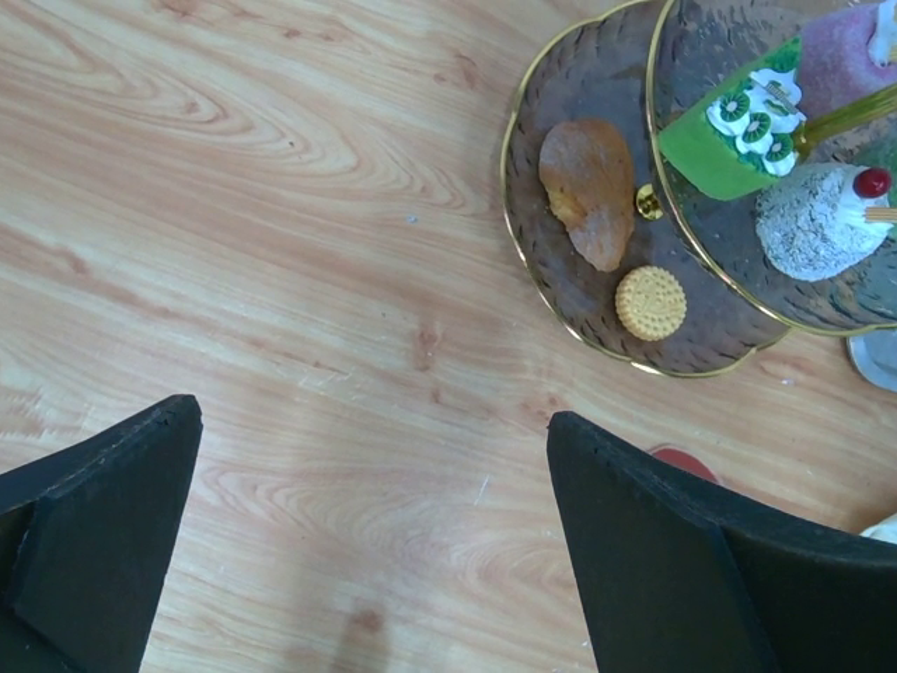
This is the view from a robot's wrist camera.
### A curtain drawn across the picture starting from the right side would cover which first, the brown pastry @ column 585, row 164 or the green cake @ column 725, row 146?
the green cake

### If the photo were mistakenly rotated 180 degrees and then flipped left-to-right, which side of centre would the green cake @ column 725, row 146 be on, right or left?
right

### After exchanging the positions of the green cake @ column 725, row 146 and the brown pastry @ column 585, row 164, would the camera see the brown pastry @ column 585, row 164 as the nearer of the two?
yes

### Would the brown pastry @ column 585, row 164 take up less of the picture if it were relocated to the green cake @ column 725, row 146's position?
no

